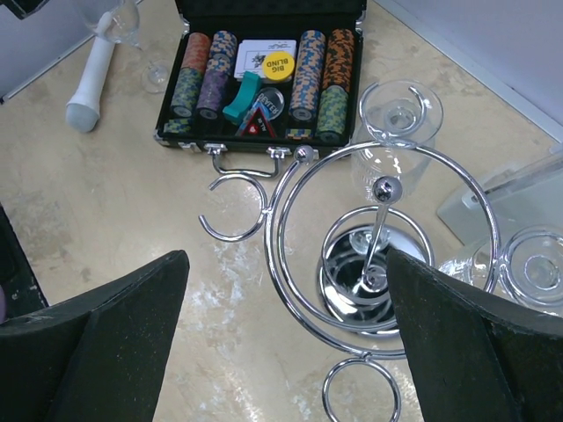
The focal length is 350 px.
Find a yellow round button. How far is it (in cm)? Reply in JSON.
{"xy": [278, 66], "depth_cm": 52.4}
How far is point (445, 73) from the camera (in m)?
0.512
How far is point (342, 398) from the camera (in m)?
0.411
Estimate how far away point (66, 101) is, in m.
0.620
